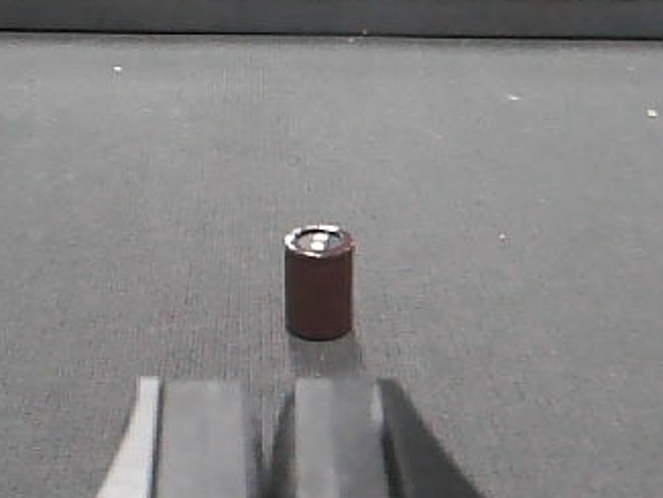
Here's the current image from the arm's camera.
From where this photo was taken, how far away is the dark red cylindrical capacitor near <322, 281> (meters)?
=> Roughly 0.418 m from the viewpoint.
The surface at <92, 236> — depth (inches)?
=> Its depth is about 20.1 in.
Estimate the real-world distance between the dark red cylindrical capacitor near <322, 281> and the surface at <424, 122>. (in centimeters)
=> It's about 28.2 cm.
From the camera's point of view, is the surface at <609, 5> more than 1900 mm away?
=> No
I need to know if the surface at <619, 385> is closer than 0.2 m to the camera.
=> No
